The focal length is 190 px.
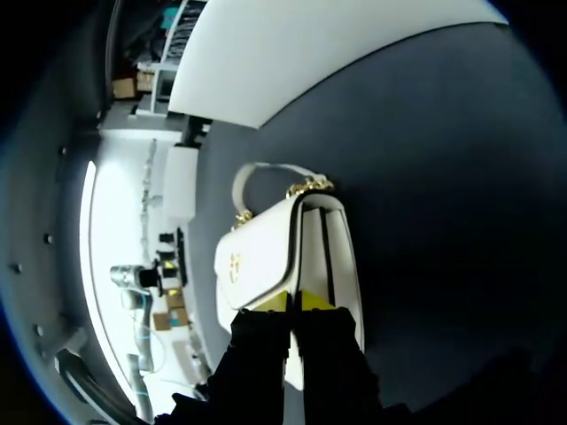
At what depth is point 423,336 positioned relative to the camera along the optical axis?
8.7cm

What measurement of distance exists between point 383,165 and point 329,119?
0.076 metres

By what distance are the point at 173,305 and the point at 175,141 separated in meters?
2.820

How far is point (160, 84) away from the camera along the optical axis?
2106mm

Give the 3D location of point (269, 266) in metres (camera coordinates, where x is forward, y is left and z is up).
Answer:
(0.133, 0.017, -0.034)

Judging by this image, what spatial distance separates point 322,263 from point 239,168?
26.1 cm

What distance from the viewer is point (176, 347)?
2160 millimetres

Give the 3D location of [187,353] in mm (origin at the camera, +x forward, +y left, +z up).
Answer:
(2233, 1810, -2305)

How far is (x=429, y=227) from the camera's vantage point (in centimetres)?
9.5

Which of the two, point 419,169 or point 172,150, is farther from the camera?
point 172,150

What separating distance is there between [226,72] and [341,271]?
0.713 feet

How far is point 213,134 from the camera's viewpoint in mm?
538

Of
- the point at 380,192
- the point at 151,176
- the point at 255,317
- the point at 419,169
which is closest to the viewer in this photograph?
the point at 255,317

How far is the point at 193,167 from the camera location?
2.343ft

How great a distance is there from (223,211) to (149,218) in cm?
266.1

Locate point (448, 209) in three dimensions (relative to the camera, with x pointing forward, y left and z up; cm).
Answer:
(8.5, -9.4, 0.6)

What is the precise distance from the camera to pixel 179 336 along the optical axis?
225.5cm

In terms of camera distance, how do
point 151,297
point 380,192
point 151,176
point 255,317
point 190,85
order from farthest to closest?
1. point 151,176
2. point 151,297
3. point 190,85
4. point 380,192
5. point 255,317

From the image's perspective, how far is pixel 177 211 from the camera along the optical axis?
2.153 feet

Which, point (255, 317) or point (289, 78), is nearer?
point (255, 317)

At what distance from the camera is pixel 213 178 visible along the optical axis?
0.484m

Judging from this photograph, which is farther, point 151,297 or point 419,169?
point 151,297

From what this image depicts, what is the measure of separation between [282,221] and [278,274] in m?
0.037
